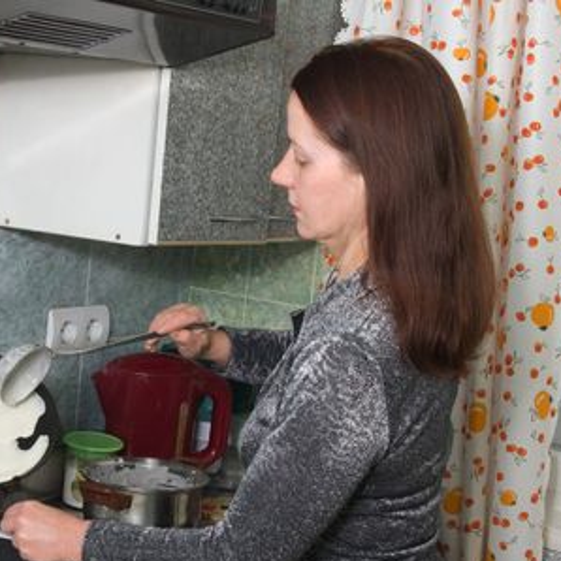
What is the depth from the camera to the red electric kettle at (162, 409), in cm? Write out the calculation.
Edge pixels: (98, 400), (233, 400)
Actual size across the view ≈ 24.3 cm
Apparent size = 233 − 98 = 135 px
Focal length ≈ 1160 px
Depth = focal length × actual size / apparent size = 1160 × 24.3 / 135 = 208.8 cm
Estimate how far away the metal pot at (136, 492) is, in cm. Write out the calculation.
Edge pixels: (80, 481), (202, 499)
Actual size across the view ≈ 18.9 cm
Apparent size = √((202 − 80)² + (499 − 481)²) = 123 px
Depth = focal length × actual size / apparent size = 1160 × 18.9 / 123 = 178.2 cm
